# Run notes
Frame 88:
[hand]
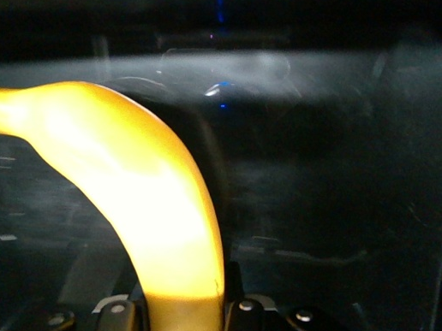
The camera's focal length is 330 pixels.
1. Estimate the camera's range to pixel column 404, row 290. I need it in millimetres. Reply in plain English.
The scene depth at pixel column 404, row 290 is 179 mm.
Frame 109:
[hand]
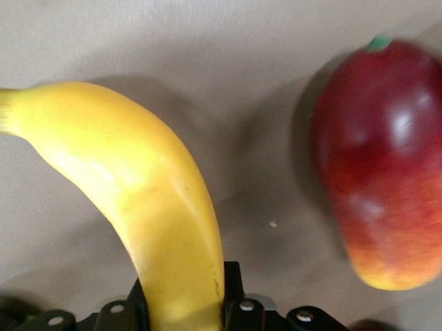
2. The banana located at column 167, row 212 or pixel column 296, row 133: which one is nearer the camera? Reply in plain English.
Of pixel column 296, row 133 and the banana located at column 167, row 212, the one nearer the lens is the banana located at column 167, row 212.
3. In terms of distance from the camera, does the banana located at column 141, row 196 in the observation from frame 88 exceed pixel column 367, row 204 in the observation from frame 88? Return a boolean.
False
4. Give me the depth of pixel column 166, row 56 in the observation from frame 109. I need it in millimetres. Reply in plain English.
Relative to the camera, pixel column 166, row 56 in the observation from frame 109 sits at a depth of 155 mm.
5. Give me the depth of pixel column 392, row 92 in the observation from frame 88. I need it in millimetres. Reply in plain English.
The camera sees pixel column 392, row 92 in the observation from frame 88 at a depth of 150 mm.
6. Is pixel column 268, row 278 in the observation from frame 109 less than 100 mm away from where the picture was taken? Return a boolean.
False
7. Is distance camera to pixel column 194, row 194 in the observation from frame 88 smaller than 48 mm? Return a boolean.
False
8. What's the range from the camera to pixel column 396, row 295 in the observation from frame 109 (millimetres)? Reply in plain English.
The distance from the camera to pixel column 396, row 295 in the observation from frame 109 is 220 mm.
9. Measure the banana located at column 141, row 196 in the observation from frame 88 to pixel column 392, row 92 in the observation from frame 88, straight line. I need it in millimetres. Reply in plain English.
The actual distance between the banana located at column 141, row 196 in the observation from frame 88 and pixel column 392, row 92 in the observation from frame 88 is close to 119 mm.
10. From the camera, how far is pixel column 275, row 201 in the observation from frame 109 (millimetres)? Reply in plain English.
The picture puts pixel column 275, row 201 in the observation from frame 109 at a depth of 187 mm.
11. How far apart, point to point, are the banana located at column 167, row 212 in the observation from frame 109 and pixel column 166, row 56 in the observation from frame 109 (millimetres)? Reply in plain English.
In the real scene, the banana located at column 167, row 212 in the observation from frame 109 and pixel column 166, row 56 in the observation from frame 109 are separated by 80 mm, point to point.
